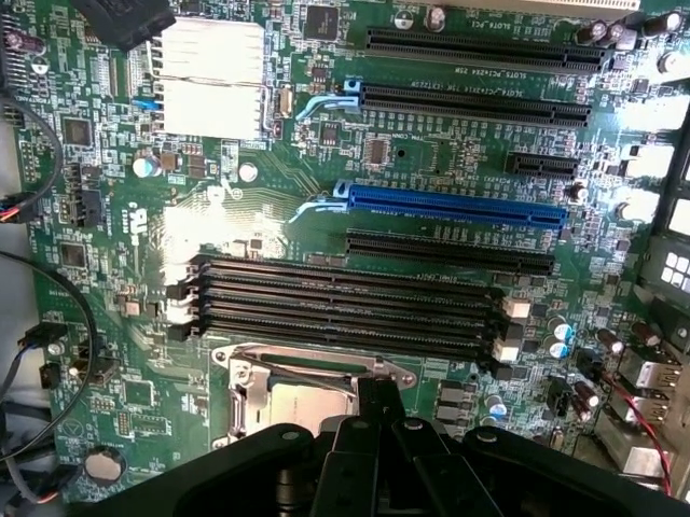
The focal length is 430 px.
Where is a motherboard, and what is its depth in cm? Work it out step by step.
Position in the image: (309, 196)
Endpoints: (31, 250), (644, 250)
Span in the image = 644 - 31 = 613 px
Actual span ≈ 28.5 cm
Distance = focal length · actual span / span in the image = 430 · 28.5 / 613 = 20.0 cm
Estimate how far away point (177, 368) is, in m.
0.218
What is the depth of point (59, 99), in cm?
18.3
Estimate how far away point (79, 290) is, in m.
0.209
